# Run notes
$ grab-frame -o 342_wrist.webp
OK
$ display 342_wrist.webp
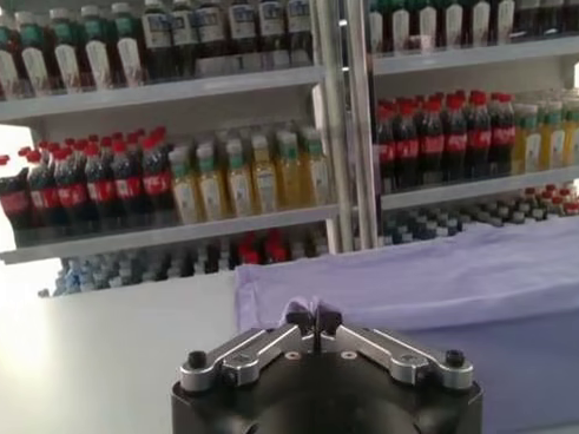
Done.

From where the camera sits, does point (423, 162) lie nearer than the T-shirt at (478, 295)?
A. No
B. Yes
A.

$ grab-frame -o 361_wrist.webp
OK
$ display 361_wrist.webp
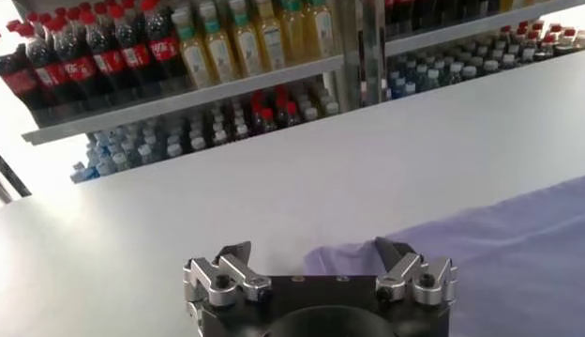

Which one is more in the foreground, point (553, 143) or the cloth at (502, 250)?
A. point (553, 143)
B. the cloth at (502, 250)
B.

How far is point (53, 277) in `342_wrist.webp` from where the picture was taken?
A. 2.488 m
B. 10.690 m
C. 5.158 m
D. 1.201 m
D.

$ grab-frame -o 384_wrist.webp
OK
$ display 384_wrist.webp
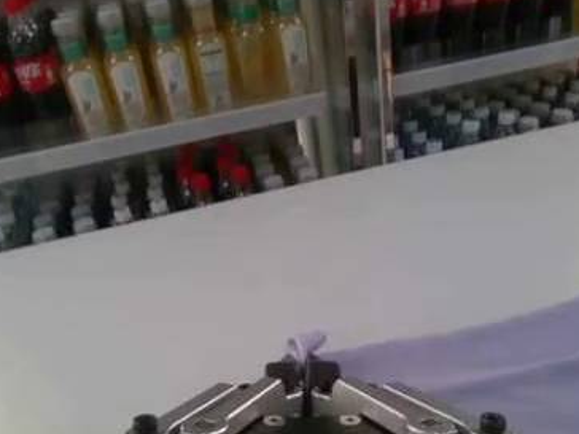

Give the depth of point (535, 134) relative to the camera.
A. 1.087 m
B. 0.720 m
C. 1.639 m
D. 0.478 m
D.

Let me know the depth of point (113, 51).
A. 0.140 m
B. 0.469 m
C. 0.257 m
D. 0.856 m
D.

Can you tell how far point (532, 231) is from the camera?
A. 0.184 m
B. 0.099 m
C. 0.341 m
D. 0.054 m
C.

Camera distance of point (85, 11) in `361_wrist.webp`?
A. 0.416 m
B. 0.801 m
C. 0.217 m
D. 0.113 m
B.

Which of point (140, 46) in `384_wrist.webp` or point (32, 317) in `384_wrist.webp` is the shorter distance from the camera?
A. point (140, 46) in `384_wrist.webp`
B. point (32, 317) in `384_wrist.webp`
B.

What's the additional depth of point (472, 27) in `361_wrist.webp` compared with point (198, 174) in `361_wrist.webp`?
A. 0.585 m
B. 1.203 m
A.

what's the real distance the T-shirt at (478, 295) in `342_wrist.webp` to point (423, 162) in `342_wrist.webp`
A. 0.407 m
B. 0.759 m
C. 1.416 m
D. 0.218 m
B.

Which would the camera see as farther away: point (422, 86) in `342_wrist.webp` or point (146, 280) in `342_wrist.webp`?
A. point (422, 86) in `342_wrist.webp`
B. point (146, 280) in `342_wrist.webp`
A.

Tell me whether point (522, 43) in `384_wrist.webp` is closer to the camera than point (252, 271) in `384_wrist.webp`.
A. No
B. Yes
A.

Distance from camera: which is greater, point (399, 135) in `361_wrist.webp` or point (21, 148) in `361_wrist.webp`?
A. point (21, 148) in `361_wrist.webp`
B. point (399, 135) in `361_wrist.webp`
A.

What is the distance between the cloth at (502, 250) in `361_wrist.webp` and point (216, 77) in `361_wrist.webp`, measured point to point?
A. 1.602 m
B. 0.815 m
B.

